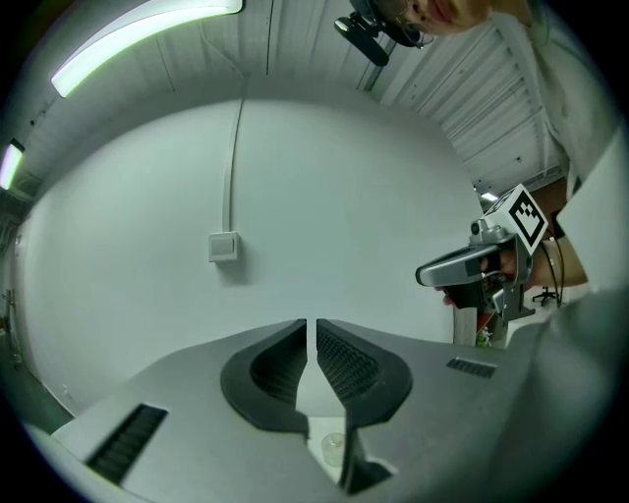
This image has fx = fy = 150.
Camera distance of the point at <395, 174>, in cm? Just the number. Answer: 64.8
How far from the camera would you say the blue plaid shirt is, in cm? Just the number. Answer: Can't see any blue plaid shirt
Please estimate how far the point at <215, 240> lies from the point at <310, 167>. Use cm. Just the number. Answer: 43.0
At which pixel can you see a switch plate, and how far away, in cm? Answer: <223, 246>, 38.1 centimetres
